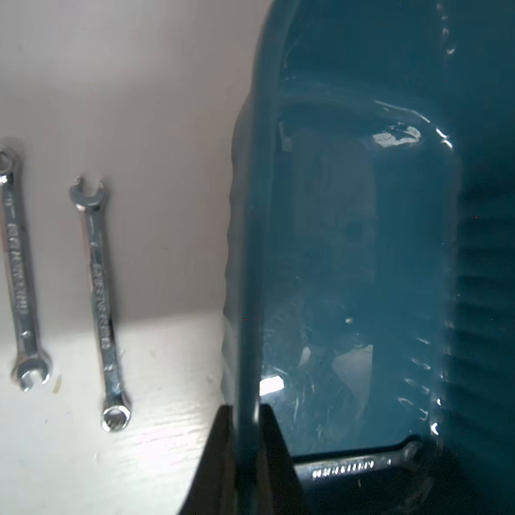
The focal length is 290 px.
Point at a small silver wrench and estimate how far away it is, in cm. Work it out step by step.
Position in the image: (89, 204)
Edges: (88, 195), (114, 431)
Apparent span = sqrt((114 - 88)^2 + (431 - 195)^2) = 237 px
True span: about 10.5 cm
Depth = focal length * true span / apparent span = 290 * 10.5 / 237 = 12.8 cm
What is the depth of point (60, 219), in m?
0.129
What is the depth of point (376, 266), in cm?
15.8
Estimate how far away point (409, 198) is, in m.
0.161
